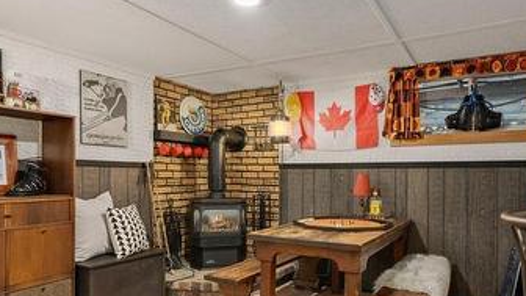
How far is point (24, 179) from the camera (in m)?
3.12
